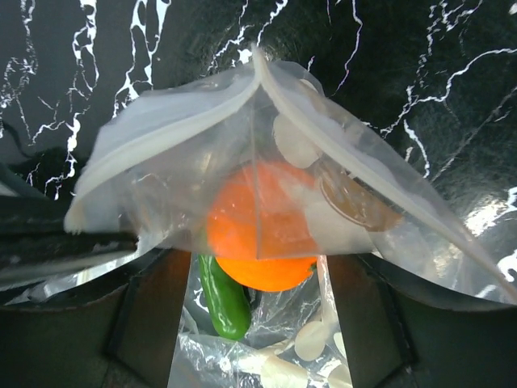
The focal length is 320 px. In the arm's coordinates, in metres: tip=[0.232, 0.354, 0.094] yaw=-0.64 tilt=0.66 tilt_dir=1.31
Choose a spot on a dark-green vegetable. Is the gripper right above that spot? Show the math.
Dark-green vegetable: pixel (224, 301)
Spot straight below the gripper: (291, 196)
Offset right in the image ≈ -0.042 m
Offset up in the image ≈ -0.074 m
Image right, in the arm's axes = (cos(yaw), sin(yaw)) = (cos(-0.64), sin(-0.64)) = (0.802, -0.597)
Image up, in the arm's axes = (-sin(yaw), cos(yaw)) = (0.597, 0.802)
Move = offset right · image right + offset up · image up = -0.042 · (0.802, -0.597) + (-0.074) · (0.597, 0.802) = (-0.078, -0.034) m
New position = tip + move = (0.232, 0.354) + (-0.078, -0.034) = (0.154, 0.320) m
Distance to move = √((-0.078)² + (-0.034)²) = 0.085 m
Lined up (within 0.02 m)? 0.085 ≥ 0.02, so no
